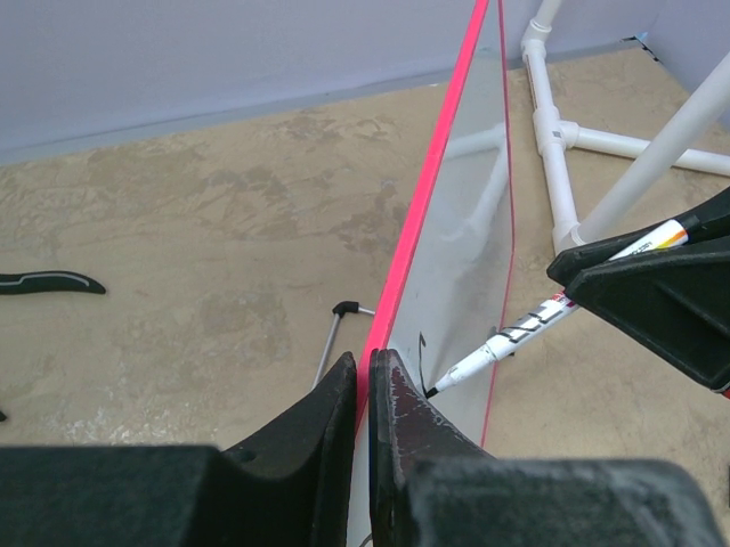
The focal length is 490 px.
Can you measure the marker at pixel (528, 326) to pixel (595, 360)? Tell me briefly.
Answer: Straight line: 32.5cm.
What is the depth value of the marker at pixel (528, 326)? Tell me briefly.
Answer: 19.6cm from the camera.
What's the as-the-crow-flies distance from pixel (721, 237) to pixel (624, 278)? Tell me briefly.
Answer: Close to 5.0cm.
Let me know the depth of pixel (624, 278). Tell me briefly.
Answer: Around 18.8cm.
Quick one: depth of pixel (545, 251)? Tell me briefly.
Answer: It's 53.4cm away.
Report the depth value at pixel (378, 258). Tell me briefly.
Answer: 50.1cm, roughly.
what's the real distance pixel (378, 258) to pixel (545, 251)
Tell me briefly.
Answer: Somewhere around 19.1cm.
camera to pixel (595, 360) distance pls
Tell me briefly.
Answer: Around 47.0cm.
